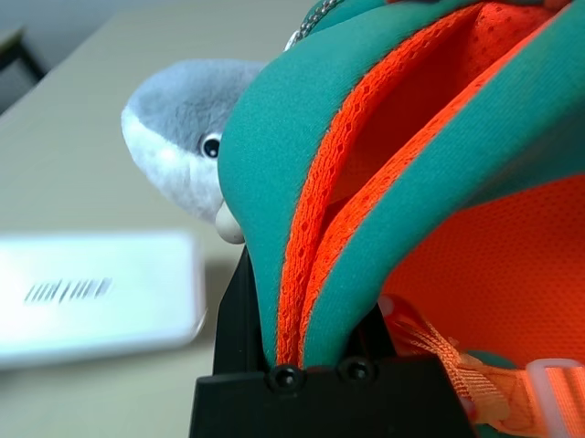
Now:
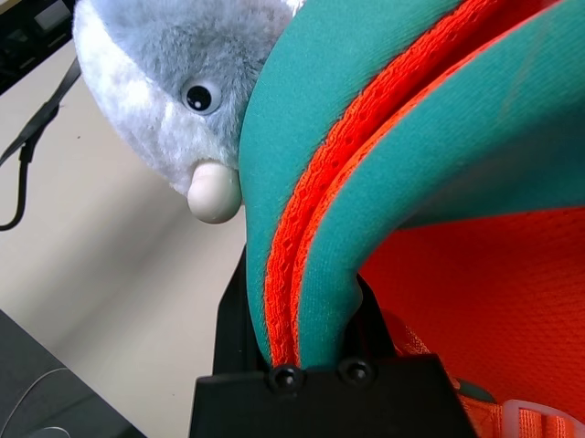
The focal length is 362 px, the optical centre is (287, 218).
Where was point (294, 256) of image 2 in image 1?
moved
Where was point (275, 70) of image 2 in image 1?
moved
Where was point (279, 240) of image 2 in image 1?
moved
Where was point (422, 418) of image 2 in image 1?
on the gripper
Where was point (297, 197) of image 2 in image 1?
moved
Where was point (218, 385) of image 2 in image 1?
on the gripper
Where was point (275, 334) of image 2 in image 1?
moved
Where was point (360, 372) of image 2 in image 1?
on the gripper
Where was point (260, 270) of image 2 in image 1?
moved
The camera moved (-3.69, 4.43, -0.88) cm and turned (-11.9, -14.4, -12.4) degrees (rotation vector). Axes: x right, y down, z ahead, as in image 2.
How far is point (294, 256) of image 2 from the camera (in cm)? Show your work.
Same point in image 1: it moved, so can't triangulate
Depth by eye ≈ 6.7 cm
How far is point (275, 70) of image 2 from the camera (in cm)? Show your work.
Same point in image 1: it moved, so can't triangulate
Depth by eye ≈ 6.9 cm
